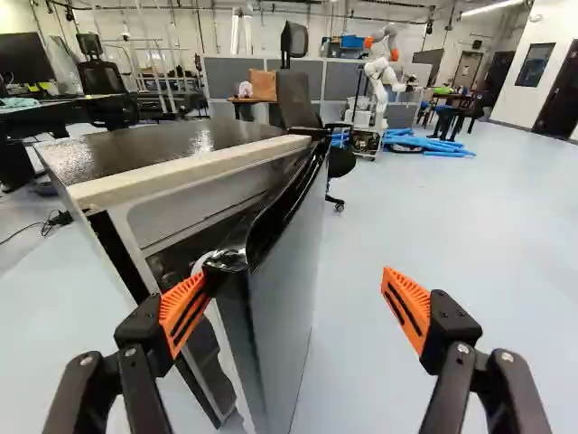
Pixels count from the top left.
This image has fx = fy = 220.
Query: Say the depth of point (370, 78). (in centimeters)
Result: 275.1 centimeters
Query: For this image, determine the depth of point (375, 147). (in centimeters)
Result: 303.8 centimeters
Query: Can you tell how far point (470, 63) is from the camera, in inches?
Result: 247.2 inches
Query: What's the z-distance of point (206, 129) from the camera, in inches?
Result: 20.5 inches
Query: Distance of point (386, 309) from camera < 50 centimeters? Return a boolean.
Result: False
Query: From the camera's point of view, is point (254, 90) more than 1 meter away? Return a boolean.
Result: True
